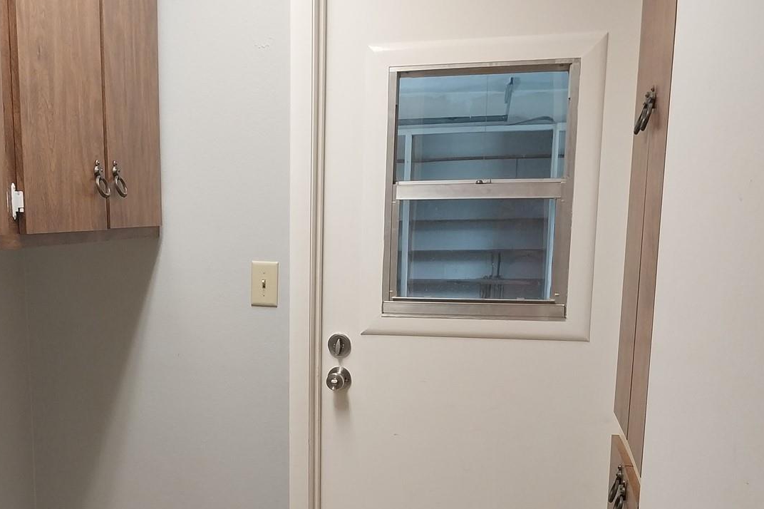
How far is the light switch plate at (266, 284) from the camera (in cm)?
227.8
